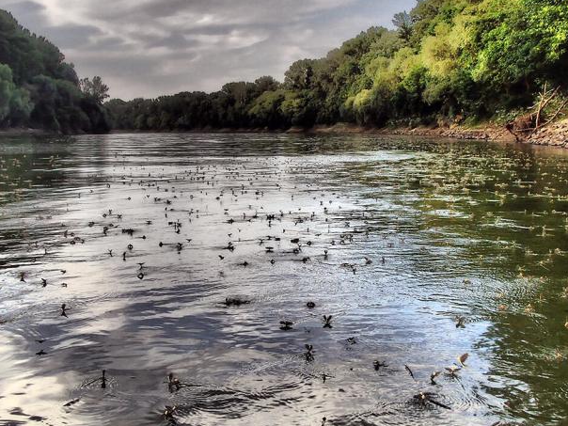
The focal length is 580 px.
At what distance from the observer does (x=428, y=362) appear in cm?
572

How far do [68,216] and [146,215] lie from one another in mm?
2014

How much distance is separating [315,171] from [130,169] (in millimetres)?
10436

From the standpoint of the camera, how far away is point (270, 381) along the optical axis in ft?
17.6

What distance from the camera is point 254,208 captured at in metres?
16.8

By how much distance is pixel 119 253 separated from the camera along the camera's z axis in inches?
432

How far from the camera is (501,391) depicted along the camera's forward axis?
5.02m

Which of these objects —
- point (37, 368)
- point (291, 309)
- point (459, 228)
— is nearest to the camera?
point (37, 368)

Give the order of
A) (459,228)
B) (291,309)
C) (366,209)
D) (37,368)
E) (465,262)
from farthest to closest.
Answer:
(366,209) > (459,228) > (465,262) > (291,309) > (37,368)

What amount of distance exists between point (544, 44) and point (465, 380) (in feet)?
186

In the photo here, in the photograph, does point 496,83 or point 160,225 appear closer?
point 160,225

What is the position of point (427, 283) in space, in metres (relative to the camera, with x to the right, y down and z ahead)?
(2.15, 1.06, 8.59)

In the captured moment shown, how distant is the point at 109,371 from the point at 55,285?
142 inches

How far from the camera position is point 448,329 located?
6.62m

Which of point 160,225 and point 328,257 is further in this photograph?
point 160,225

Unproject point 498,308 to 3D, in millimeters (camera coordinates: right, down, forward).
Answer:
(2747, 1225, 7278)

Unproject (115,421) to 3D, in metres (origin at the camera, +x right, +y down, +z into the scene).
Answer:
(-1.33, 1.65, 4.69)

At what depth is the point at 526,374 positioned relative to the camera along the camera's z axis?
534 cm

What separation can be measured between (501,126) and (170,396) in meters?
67.5

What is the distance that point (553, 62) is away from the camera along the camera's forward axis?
179 feet

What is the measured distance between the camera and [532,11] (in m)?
54.0

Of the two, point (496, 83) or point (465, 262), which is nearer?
point (465, 262)

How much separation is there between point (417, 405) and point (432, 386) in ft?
1.41
